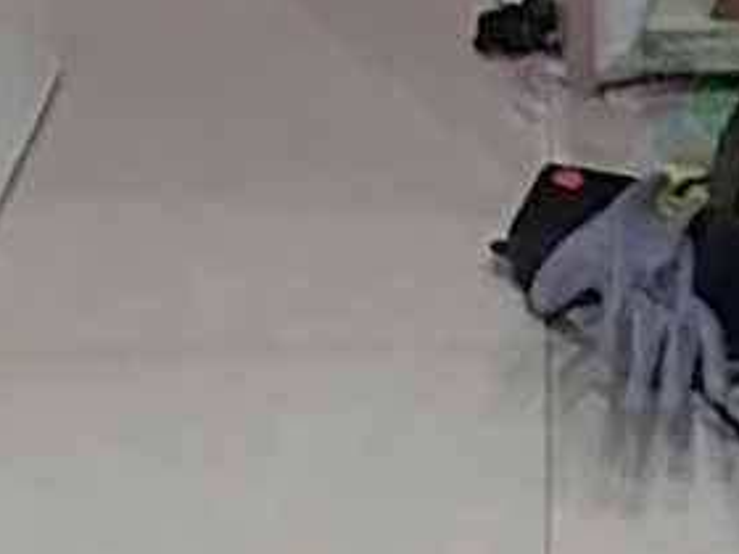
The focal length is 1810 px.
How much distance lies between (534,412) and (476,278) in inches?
5.82

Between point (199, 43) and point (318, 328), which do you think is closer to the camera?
point (318, 328)

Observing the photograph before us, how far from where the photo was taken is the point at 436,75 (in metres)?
1.385

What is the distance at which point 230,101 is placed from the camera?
136.0 cm

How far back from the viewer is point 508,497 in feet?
3.442

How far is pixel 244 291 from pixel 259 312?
0.084 feet

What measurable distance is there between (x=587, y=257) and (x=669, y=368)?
0.080m

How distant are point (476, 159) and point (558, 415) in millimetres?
297

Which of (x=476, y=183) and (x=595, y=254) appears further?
(x=476, y=183)

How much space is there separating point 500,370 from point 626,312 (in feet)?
0.503

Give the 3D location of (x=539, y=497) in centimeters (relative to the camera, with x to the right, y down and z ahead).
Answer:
(9.8, 12.7, 104.6)

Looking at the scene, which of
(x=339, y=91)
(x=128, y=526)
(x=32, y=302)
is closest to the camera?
(x=128, y=526)

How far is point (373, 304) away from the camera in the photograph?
3.954ft

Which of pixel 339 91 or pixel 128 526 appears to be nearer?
pixel 128 526

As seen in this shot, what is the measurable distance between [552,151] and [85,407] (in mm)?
382

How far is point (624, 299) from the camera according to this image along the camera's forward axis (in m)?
1.019

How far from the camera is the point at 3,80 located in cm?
142.5

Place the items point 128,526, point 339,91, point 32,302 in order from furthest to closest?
1. point 339,91
2. point 32,302
3. point 128,526

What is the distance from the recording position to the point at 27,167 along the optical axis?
4.621ft

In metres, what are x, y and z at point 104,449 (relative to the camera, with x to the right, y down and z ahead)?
(-0.158, 0.103, 1.097)

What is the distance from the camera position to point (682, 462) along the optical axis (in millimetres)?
1045

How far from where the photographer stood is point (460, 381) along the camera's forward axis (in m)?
1.155

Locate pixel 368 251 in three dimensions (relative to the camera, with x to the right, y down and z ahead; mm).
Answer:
(-1, -17, 1255)
